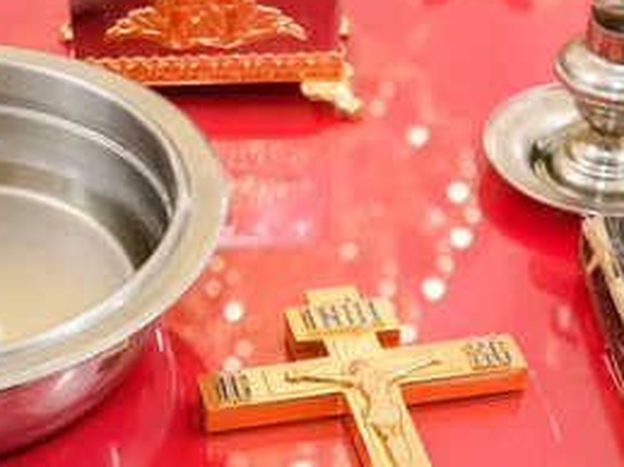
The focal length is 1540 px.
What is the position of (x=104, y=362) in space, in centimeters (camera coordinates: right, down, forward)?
(-10, 6, 74)

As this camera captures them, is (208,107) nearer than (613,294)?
No

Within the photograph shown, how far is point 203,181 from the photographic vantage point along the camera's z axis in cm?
82

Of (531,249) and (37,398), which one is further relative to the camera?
(531,249)

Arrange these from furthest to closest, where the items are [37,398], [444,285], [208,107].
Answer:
[208,107]
[444,285]
[37,398]

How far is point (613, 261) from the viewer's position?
32.9 inches

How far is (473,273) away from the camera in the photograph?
922 millimetres

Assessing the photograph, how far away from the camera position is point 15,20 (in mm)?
1174

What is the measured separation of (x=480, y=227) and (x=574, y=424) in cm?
19

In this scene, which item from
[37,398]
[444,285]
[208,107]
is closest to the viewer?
[37,398]

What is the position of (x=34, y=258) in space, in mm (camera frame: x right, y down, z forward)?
(-163, 15, 904)

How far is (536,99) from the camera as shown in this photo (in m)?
1.06

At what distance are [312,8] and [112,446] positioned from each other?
1.31ft

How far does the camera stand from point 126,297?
2.41 ft

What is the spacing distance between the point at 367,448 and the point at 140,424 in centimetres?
12

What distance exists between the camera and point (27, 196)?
95 centimetres

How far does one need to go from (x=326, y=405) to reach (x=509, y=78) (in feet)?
1.29

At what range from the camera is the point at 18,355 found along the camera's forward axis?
695 millimetres

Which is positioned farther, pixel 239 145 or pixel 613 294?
pixel 239 145

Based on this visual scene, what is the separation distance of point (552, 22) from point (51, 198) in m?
0.44

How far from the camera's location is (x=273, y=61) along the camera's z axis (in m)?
1.08

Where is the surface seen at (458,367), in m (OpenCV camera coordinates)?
(0.08, 0.07, 0.82)

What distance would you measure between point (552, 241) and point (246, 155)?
216 mm
